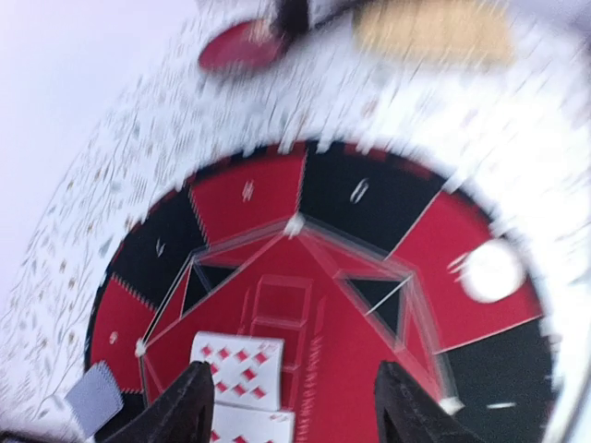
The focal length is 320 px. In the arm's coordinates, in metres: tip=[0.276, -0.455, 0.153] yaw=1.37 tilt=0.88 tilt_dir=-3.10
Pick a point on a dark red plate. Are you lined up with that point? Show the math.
Dark red plate: at (247, 46)
Spot straight below the gripper: (349, 356)
Gap right in the image ≈ -0.114 m
Gap up in the image ≈ 0.405 m
Image right, in the arm's axes = (cos(yaw), sin(yaw)) = (cos(1.37), sin(1.37)) = (0.199, 0.980)
Image up, in the arm's axes = (-sin(yaw), cos(yaw)) = (-0.980, 0.199)
Move = gap right × image right + gap up × image up = -0.114 × (0.199, 0.980) + 0.405 × (-0.980, 0.199) = (-0.420, -0.031) m
New position = tip + move = (0.276, -0.455) + (-0.420, -0.031) = (-0.144, -0.486) m
Length of the move = √((-0.420)² + (-0.031)²) = 0.421 m
Lined up (within 0.02 m)? 0.421 ≥ 0.02, so no
